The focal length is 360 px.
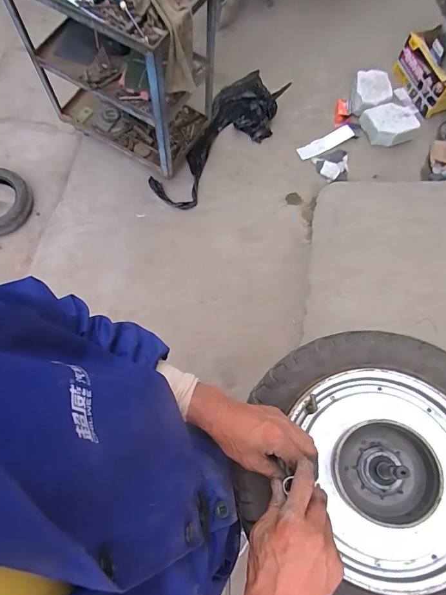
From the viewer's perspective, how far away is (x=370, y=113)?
1945 mm

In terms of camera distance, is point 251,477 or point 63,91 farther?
point 63,91

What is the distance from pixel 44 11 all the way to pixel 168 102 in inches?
37.07

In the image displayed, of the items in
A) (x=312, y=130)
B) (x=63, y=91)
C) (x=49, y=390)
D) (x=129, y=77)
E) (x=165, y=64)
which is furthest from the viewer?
(x=312, y=130)

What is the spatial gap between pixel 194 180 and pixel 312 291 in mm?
794

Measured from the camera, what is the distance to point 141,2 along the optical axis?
115.2 centimetres

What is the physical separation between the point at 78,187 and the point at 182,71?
0.788m

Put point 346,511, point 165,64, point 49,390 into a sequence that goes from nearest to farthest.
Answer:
1. point 49,390
2. point 346,511
3. point 165,64

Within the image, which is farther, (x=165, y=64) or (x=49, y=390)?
(x=165, y=64)

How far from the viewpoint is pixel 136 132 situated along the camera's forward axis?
1754 mm

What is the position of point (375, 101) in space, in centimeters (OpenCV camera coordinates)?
(80.4, -102.9, 198.7)

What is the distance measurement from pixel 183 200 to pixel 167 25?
2.401ft

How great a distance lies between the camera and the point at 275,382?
0.531 m

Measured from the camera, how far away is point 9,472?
0.184m

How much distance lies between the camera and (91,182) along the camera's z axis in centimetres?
176.7

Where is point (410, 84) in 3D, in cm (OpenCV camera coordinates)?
(102.2, -115.2, 205.6)

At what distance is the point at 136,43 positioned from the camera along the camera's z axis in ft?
3.777

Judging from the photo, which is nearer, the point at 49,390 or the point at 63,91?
the point at 49,390

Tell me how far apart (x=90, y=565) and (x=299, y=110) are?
85.61 inches

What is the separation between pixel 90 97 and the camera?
5.444ft

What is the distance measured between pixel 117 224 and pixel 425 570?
169.2cm

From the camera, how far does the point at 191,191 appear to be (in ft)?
5.961

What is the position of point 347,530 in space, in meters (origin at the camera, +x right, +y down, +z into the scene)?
(0.157, 0.298, 0.447)
